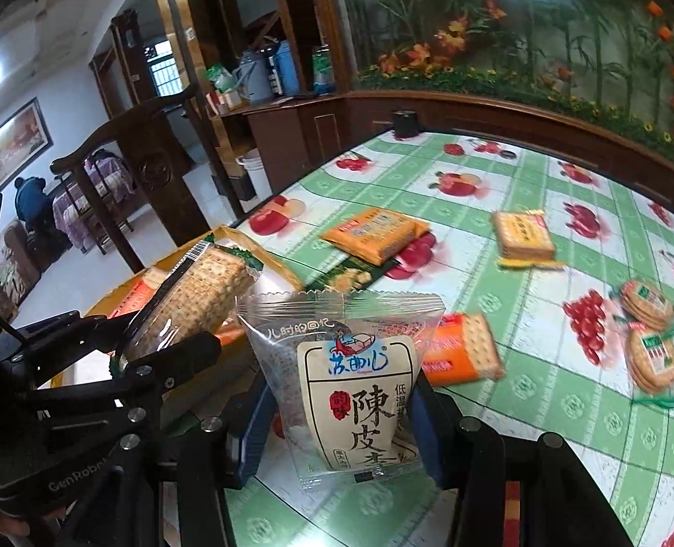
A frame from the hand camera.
(1) Report the depth value at the cream label at (353, 388).
[1] 0.6 in [2] 1.1 in [3] 2.0 in [4] 3.5 in
Solution: [4]
(2) depth check: the spot at (155, 416) beyond the spot at (182, 158)?
[1] Yes [2] No
Solution: [2]
(3) please estimate depth for the spot at (351, 404)
[1] 6.8 in [2] 3.5 in
Solution: [2]
(4) the spot at (268, 354) further from lens than the spot at (118, 205)
[1] No [2] Yes
Solution: [1]
(5) What distance separates the spot at (463, 440) from the camera?
[1] 2.6 in [2] 9.2 in [3] 4.8 in
Solution: [1]
(6) Report the depth value at the spot at (124, 312).
[1] 18.7 in [2] 35.9 in [3] 9.7 in [4] 5.1 in
Solution: [3]
(7) Distance, the cream label at (353, 388) to the spot at (268, 354)?
[1] 1.8 in [2] 0.8 in [3] 1.2 in [4] 0.6 in
Solution: [3]
